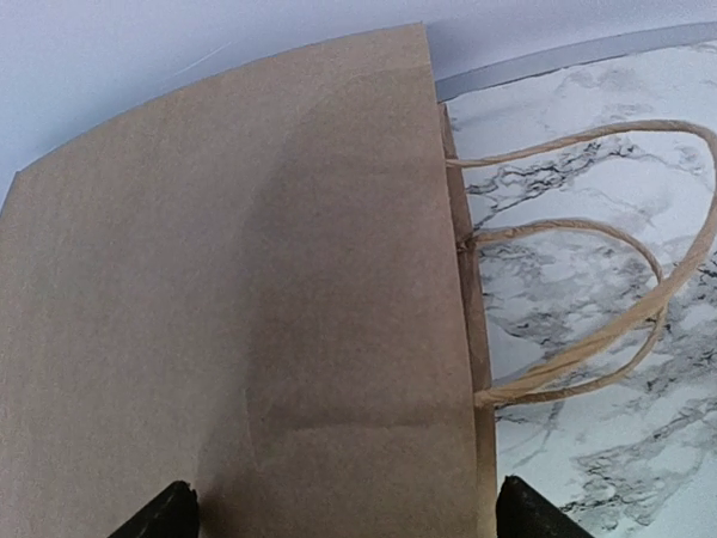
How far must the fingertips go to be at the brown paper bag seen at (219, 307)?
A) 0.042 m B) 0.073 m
B
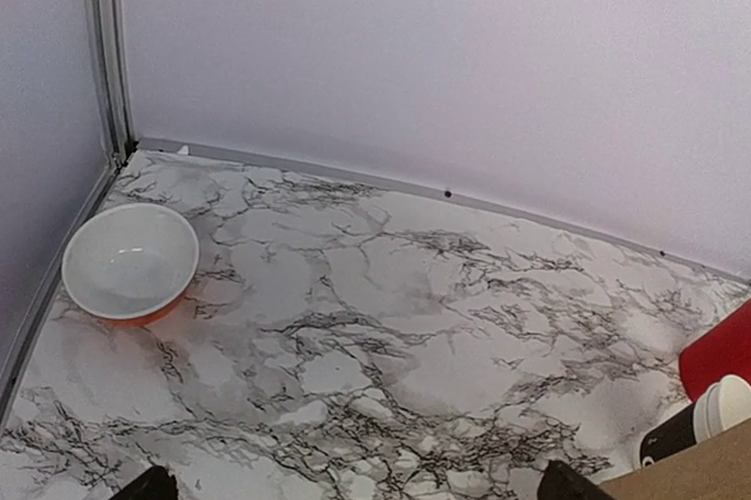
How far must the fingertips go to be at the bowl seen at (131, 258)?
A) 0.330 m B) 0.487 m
A
